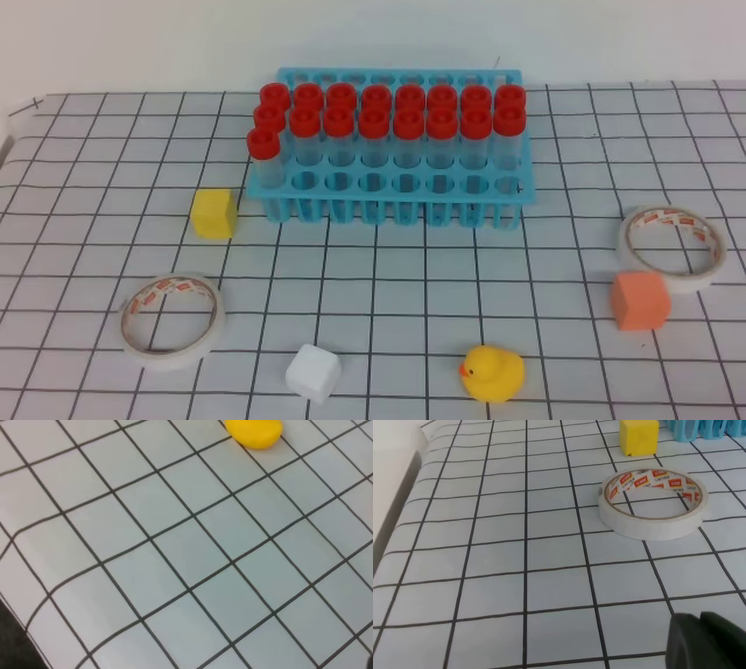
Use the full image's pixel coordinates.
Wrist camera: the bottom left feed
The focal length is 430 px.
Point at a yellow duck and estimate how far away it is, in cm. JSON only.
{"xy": [253, 421], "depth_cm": 35.7}
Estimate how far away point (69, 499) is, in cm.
31.0
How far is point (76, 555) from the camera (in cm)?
29.2
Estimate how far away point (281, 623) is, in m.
0.305
